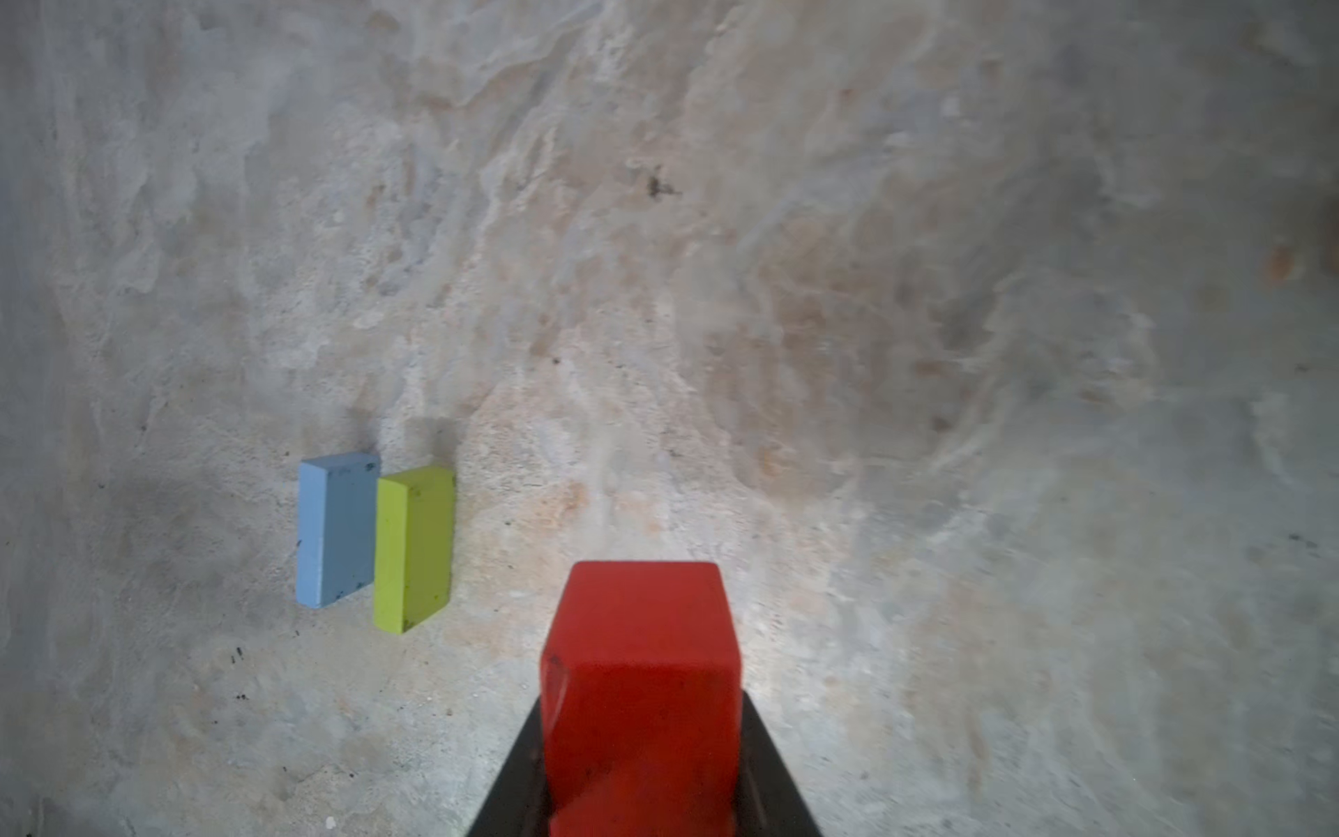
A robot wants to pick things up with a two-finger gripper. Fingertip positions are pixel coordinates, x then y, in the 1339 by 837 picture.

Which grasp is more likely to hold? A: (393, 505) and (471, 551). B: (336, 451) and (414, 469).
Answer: A

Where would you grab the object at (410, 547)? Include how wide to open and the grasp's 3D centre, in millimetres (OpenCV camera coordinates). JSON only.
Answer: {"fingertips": [[428, 628], [441, 448]], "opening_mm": 79, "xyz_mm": [-94, 37, 209]}

